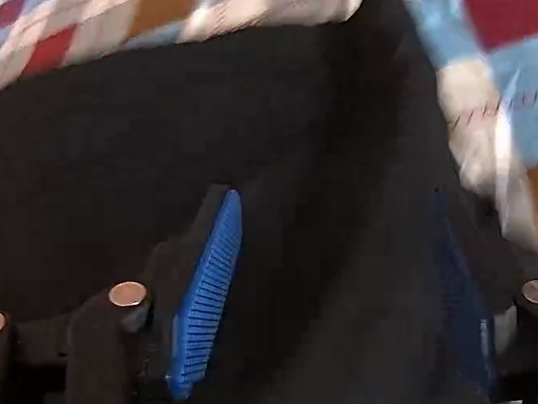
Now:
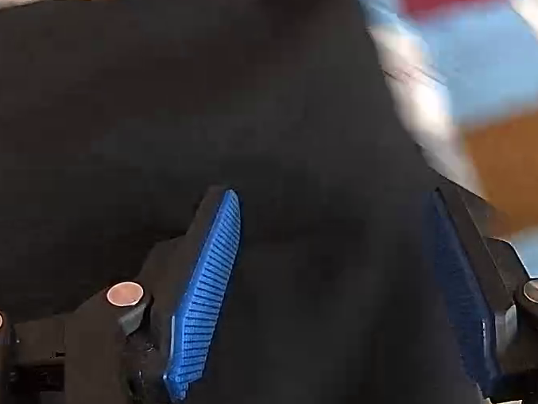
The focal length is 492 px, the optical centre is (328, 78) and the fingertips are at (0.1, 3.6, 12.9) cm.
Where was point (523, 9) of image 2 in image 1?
out of view
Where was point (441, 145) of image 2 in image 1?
[505, 186]
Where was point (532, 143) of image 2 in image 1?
out of view
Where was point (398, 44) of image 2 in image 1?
[467, 74]
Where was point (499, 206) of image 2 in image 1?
out of view
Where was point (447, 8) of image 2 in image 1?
[516, 29]
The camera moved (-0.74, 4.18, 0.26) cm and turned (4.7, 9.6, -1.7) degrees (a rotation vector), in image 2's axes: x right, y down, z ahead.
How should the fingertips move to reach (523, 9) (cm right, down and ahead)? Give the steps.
Same point in image 1: out of view, so can't triangulate
Estimated depth ~ 28.8 cm
Right of the camera ~ 12.2 cm
Down from the camera ~ -4.3 cm
From the fingertips = (right, down, depth) - fingertips = (12.2, -4.3, 28.8) - (0.1, 3.6, 12.9) = (12.1, -7.9, 15.9) cm
Between the fingers? no
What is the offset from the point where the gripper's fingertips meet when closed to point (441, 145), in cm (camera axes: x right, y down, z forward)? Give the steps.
Same point in image 1: (505, 186)
Lens distortion: large, but it mostly cancels out here
Without the rotation = (505, 186) rotated by (-4.7, -9.6, 1.7) degrees = (415, 227)
Parallax in y = 227 - 145 = 82 px
Pixels from centre = 227 - 78 = 149 px
Depth = (focal length * move down - pixels from centre * move ahead) / parallax = (492 * 4.18 - 149 * 0.26) / 82 = (2056.56 - 38.74) / 82 = 2017.82 / 82 = 24.6 cm
Right of the camera ~ 5.8 cm
Down from the camera ~ 3.4 cm
From the fingertips = (right, down, depth) - fingertips = (5.8, 3.4, 24.6) - (0.1, 3.6, 12.9) = (5.7, -0.2, 11.7) cm
Between the fingers? no
